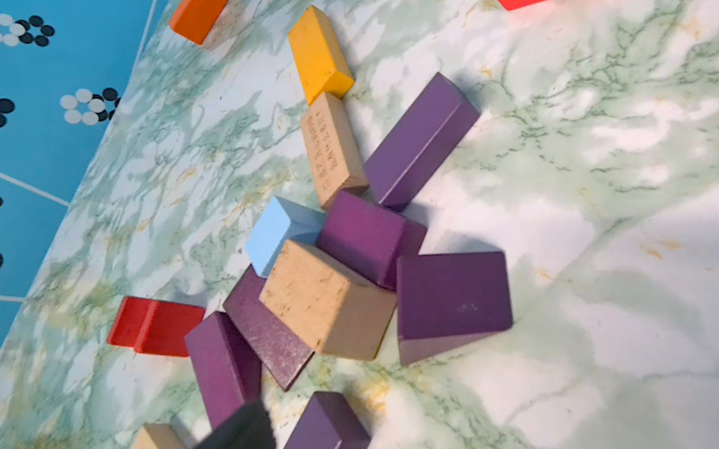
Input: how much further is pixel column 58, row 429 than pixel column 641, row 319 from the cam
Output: 31.4 cm
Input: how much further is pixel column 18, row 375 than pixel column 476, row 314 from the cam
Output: 39.5 cm
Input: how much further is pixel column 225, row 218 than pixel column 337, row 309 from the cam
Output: 16.0 cm
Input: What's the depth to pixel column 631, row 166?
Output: 15.9 cm
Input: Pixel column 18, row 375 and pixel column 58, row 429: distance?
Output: 14.9 cm
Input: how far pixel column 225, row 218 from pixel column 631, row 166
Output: 28.2 cm
